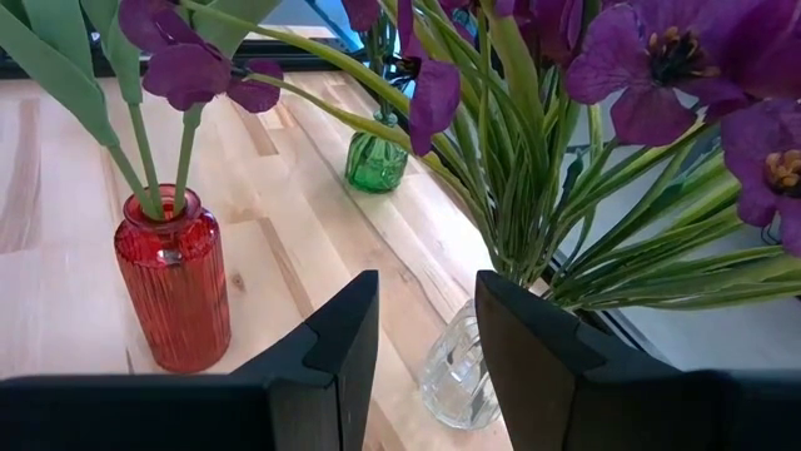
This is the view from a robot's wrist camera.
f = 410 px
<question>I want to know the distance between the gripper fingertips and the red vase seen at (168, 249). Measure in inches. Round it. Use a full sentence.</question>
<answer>Measured at the fingertips, my distance to the red vase seen at (168, 249) is 7 inches.</answer>
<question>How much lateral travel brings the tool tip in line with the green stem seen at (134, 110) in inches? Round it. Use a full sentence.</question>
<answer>In the left-right direction, the green stem seen at (134, 110) is displaced from the claw by 5 inches left.</answer>
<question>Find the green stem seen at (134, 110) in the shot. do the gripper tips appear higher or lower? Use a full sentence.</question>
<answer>In the shot, the gripper tips appear lower than the green stem seen at (134, 110).</answer>
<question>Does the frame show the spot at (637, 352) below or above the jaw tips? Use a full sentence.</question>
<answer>In the frame, the spot at (637, 352) is below the jaw tips.</answer>
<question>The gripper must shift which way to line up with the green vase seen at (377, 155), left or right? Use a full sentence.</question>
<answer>The lateral correction needed for the green vase seen at (377, 155) is to the left.</answer>
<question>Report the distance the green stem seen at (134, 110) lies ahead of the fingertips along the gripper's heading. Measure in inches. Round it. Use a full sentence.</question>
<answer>The gripper's remaining advance to be level with the green stem seen at (134, 110) is 4 inches.</answer>
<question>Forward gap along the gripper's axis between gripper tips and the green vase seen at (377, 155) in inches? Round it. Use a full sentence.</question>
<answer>The forward distance from the fingertips along the gripper's pointing direction to the green vase seen at (377, 155) is 13 inches.</answer>
